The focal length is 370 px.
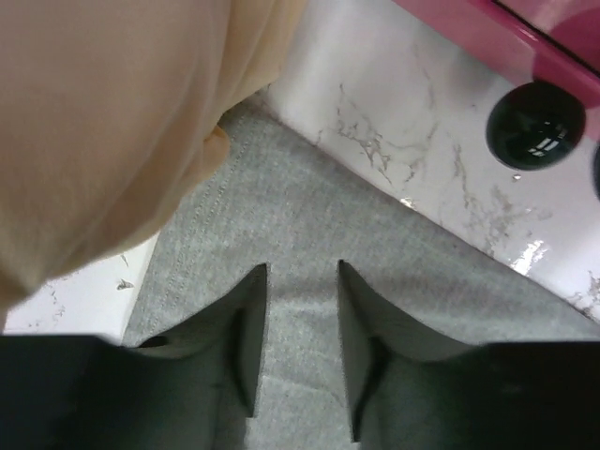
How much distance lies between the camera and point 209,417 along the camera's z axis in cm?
6.5

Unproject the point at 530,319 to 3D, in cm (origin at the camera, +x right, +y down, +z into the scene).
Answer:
(12.1, 5.0, 19.6)

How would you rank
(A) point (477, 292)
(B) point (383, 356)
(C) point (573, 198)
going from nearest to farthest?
(B) point (383, 356)
(C) point (573, 198)
(A) point (477, 292)

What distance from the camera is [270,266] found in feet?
0.64

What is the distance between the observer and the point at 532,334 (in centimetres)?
20.1

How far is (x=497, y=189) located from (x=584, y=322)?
0.309 ft

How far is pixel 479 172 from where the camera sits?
17.1 cm

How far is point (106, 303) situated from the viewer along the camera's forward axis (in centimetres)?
21.2

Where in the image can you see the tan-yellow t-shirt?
[103, 122]

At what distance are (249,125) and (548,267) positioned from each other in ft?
0.54

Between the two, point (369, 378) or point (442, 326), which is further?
point (442, 326)

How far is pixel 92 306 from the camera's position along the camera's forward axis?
213 mm

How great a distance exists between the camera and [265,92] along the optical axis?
16.4 centimetres

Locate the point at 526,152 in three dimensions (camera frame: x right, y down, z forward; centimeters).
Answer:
(7.7, -2.6, 12.7)

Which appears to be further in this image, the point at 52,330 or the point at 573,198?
the point at 52,330

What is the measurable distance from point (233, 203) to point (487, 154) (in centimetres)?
12.2

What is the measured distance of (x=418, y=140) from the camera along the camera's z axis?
0.547ft
